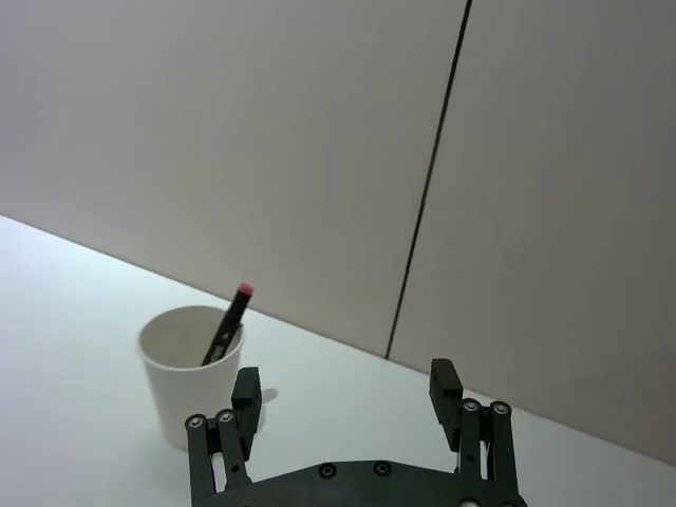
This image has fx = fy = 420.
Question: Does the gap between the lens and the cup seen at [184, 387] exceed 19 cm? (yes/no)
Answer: yes

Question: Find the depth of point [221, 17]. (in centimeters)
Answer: Its depth is about 42.9 cm.

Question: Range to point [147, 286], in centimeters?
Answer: Somewhere near 59.3 cm.

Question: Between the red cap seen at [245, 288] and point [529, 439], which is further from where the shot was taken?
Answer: Point [529, 439], by depth.

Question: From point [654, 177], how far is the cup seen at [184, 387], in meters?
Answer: About 0.417 m.

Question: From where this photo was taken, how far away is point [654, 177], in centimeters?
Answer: It's roughly 33.5 cm from the lens.

